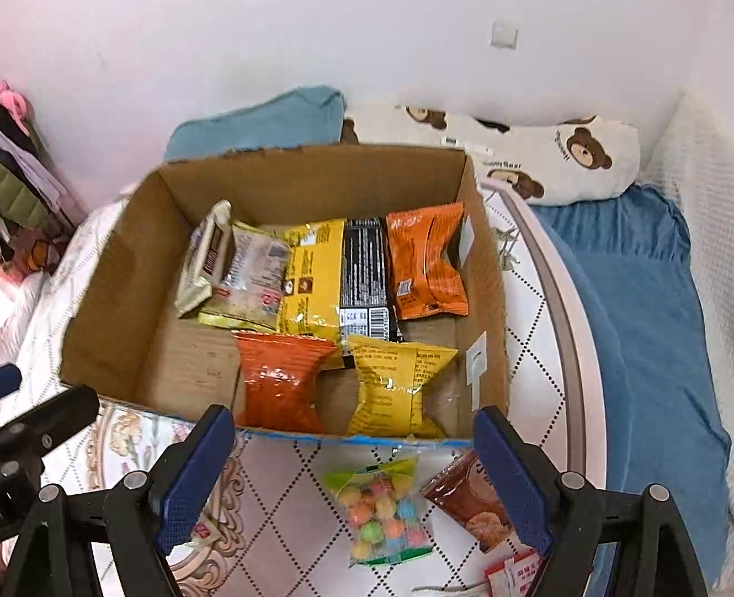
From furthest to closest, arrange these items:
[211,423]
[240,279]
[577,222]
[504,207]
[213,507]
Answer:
[577,222]
[504,207]
[240,279]
[213,507]
[211,423]

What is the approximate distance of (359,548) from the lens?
0.233 metres

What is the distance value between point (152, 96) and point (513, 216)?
1.419 m

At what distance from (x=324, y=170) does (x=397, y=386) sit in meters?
0.234

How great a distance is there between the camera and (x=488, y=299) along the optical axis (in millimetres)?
264

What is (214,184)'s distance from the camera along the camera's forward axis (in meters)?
0.364

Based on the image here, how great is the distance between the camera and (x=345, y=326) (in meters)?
0.313

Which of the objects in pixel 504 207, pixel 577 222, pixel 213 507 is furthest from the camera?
pixel 577 222

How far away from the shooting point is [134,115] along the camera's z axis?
3.530 ft

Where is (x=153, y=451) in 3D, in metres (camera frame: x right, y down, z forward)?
(-0.218, 0.156, 0.275)

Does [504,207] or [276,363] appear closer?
[276,363]

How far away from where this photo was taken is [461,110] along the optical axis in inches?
43.63

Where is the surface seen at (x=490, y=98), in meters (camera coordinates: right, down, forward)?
(0.459, -0.736, 1.042)

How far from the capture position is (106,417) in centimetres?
28.3

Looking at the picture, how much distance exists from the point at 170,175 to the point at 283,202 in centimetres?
15.1

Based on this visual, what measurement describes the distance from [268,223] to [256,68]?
3.220 feet

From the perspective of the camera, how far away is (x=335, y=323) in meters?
0.314

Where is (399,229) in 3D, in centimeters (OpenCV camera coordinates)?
(3.5, -7.4, 36.3)

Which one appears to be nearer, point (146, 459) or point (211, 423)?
point (211, 423)

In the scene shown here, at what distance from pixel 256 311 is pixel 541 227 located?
393 millimetres

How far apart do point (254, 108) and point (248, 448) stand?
1227 mm

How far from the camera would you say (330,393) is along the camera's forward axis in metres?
0.314

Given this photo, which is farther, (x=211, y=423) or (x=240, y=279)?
(x=240, y=279)
